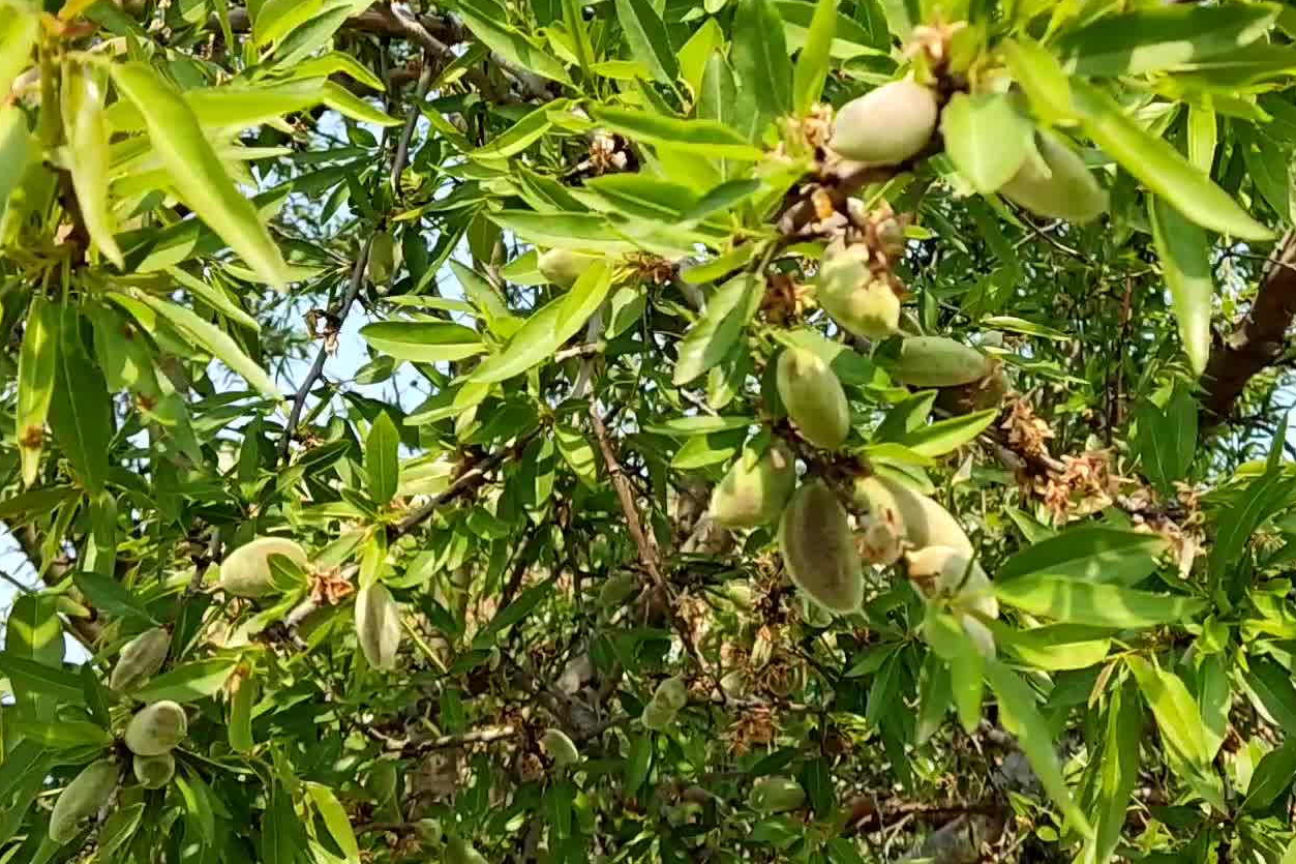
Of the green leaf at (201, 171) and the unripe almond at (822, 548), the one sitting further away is the unripe almond.
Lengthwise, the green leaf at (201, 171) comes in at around 6.4 cm.
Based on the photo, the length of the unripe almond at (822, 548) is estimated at 3.8 cm.
